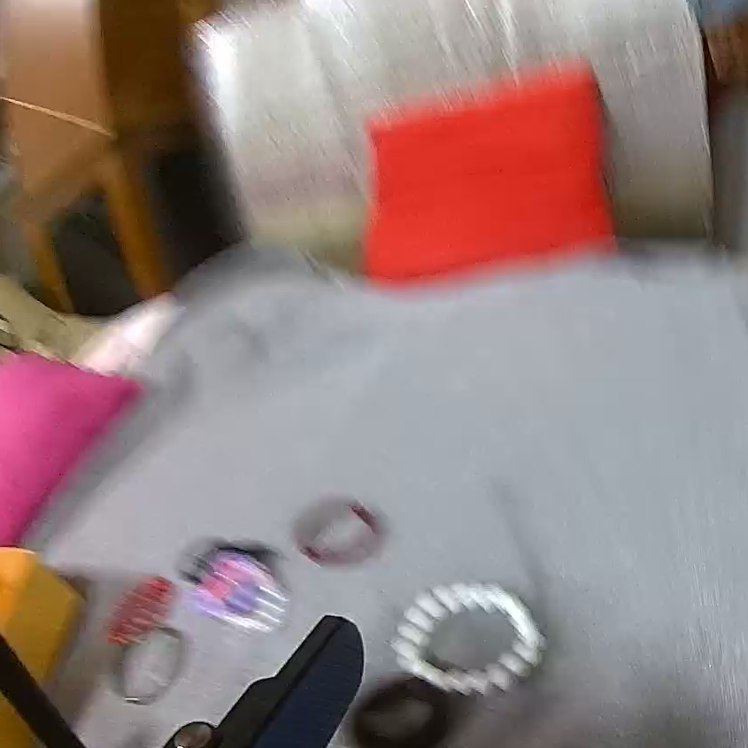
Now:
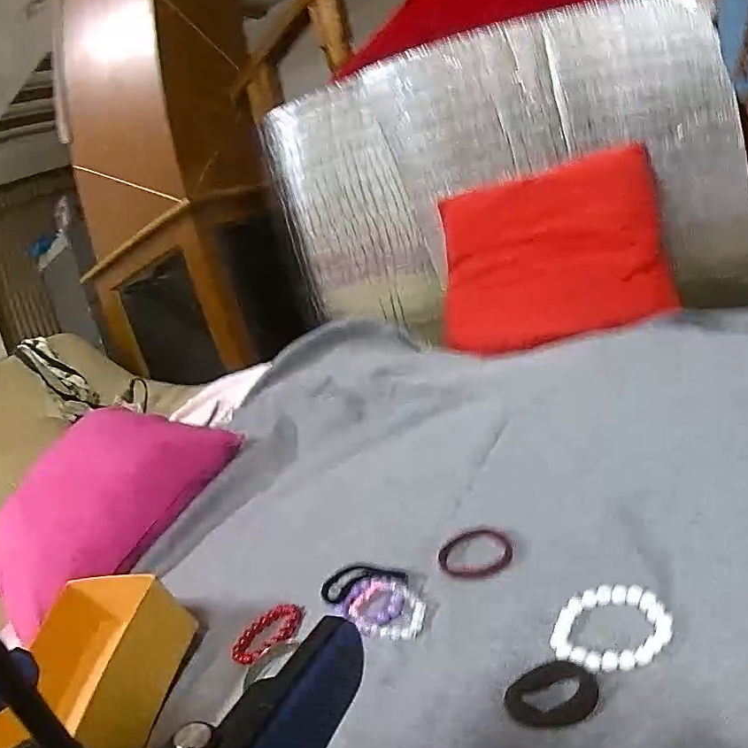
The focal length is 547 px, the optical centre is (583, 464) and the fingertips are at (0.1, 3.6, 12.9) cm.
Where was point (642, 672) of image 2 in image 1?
[500, 691]
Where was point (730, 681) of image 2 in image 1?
[611, 702]
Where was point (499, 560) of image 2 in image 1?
[363, 542]
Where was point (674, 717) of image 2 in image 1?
[548, 742]
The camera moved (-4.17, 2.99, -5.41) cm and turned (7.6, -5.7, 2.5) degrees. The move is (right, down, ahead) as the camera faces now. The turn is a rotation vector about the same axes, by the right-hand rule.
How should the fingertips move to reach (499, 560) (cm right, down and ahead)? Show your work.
In image 1: (363, 542)
Lens distortion: too large to triangulate
Depth ≈ 36.2 cm
Right of the camera ≈ -5.7 cm
Down from the camera ≈ 6.5 cm
From the fingertips = (right, down, depth) - fingertips = (-5.7, 6.5, 36.2) - (0.1, 3.6, 12.9) = (-5.8, 2.9, 23.3) cm
If I closed now, would that point be between the fingertips? no
